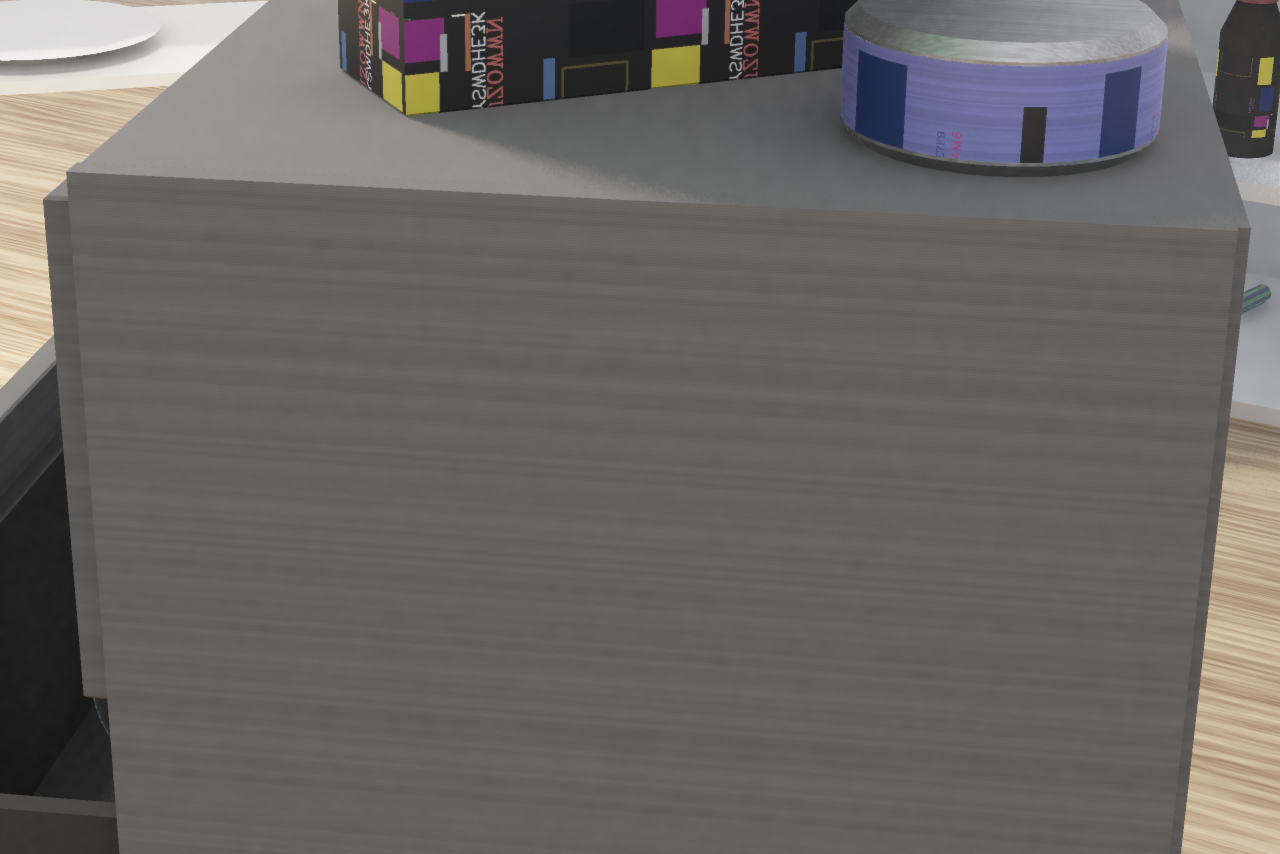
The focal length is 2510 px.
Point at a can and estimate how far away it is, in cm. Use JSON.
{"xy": [1004, 83], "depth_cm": 62.8}
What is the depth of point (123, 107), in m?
2.489
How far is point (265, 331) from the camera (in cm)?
64.3
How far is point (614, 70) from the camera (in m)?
0.708
